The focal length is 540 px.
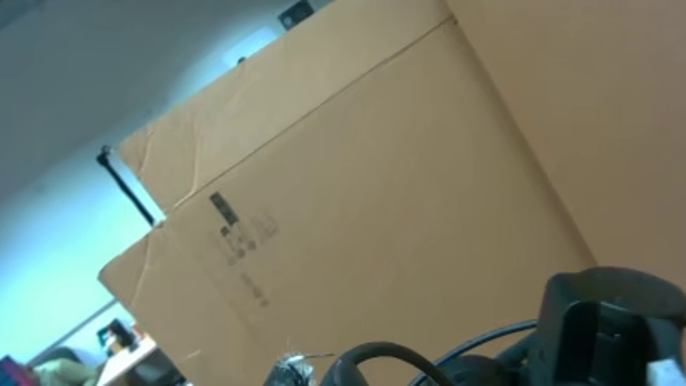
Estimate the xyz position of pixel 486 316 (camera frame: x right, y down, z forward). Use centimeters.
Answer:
(29.1, 25.1, 110.9)

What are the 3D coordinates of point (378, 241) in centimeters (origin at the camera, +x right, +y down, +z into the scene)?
(6.7, 9.3, 104.9)

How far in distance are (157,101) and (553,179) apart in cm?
304.2

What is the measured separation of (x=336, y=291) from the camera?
3.406 feet

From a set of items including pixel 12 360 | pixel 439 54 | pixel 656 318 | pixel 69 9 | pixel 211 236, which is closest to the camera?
pixel 656 318

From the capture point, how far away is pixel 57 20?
11.078 ft

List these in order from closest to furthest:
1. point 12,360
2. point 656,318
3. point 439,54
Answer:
point 656,318 → point 439,54 → point 12,360

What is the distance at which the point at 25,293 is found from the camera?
3.397m

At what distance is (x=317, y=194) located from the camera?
40.25 inches

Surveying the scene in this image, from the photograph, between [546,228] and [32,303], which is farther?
[32,303]

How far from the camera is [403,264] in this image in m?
1.063

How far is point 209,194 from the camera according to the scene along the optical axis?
3.222ft

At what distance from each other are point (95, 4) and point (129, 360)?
7.335ft

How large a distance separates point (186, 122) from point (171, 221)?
7.26 inches

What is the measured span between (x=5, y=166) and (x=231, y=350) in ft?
10.099

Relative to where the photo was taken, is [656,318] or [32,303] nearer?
[656,318]

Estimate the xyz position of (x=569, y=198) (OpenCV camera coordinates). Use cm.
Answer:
(38.5, 0.8, 92.8)

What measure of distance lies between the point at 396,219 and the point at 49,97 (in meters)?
3.122

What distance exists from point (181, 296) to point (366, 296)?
0.347m

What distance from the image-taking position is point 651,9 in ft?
1.865

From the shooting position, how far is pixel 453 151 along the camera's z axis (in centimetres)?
106.7

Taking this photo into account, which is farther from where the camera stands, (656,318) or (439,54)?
(439,54)

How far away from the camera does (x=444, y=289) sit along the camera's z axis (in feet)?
3.557
